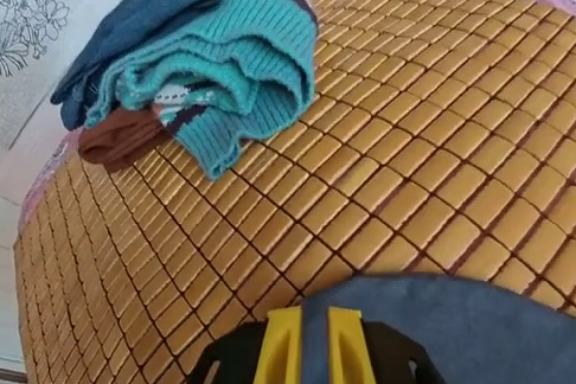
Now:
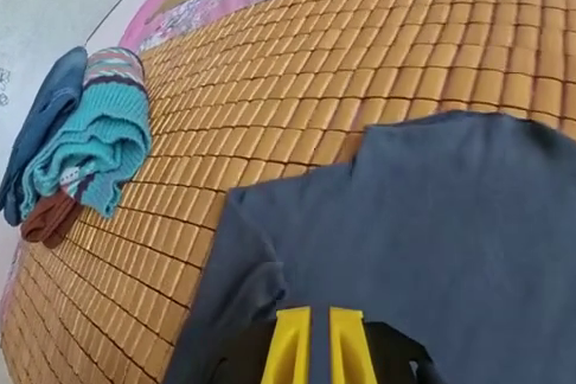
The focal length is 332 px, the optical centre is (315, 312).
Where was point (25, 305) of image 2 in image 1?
[56, 221]
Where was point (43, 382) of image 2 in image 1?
[59, 340]
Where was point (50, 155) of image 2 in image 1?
[155, 60]
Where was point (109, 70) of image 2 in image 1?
out of view
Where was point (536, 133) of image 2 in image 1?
out of view
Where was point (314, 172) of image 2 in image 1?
out of view
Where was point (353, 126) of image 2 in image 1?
out of view
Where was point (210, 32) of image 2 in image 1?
out of view
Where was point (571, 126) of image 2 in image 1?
out of view
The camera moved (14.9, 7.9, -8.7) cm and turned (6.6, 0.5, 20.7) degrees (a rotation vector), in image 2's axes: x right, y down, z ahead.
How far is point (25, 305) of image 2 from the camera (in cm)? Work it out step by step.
Match in image 1: (56, 221)
Lens distortion: too large to triangulate
Estimated depth ≈ 55.3 cm
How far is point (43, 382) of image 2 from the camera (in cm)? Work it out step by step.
Match in image 1: (59, 340)
Lens distortion: too large to triangulate
Estimated depth ≈ 43.0 cm
